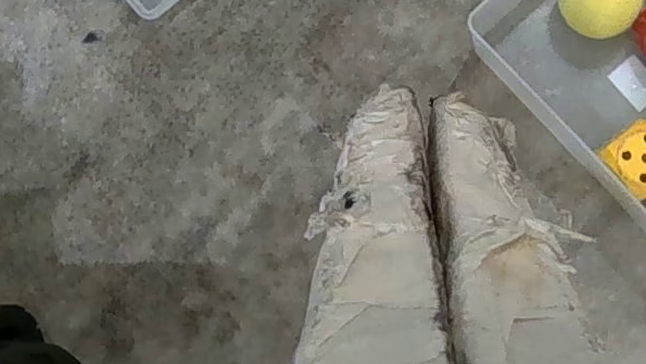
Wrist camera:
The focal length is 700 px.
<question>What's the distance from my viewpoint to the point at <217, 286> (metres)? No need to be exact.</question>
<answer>About 0.59 m.</answer>
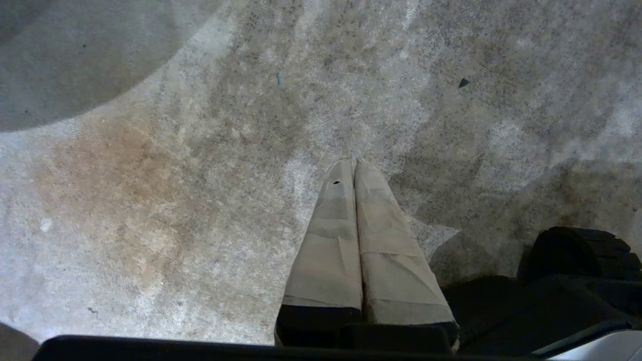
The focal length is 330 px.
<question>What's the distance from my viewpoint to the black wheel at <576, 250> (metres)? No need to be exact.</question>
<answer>About 0.40 m.</answer>
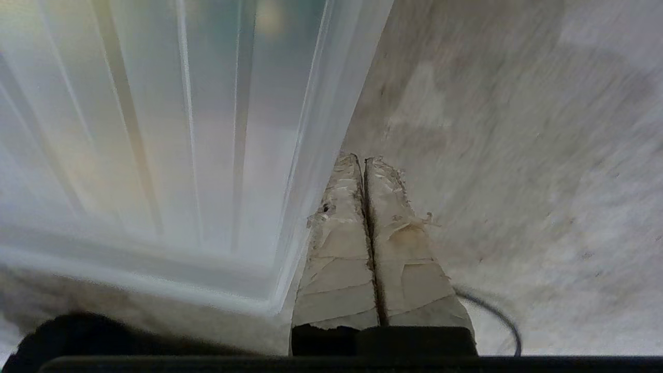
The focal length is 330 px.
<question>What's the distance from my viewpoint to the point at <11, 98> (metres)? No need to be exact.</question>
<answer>About 0.17 m.</answer>
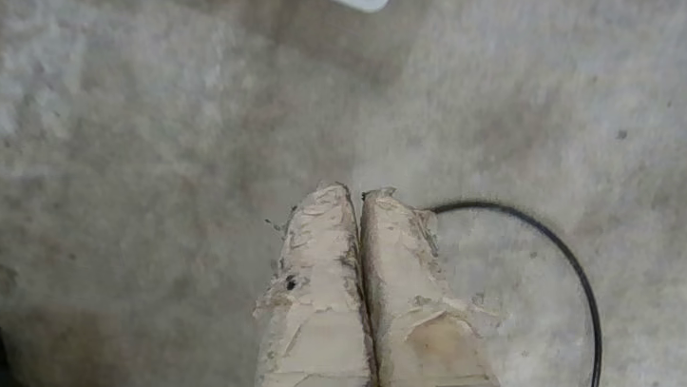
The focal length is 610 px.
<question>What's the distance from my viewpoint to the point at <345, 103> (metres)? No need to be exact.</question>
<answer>About 0.49 m.</answer>
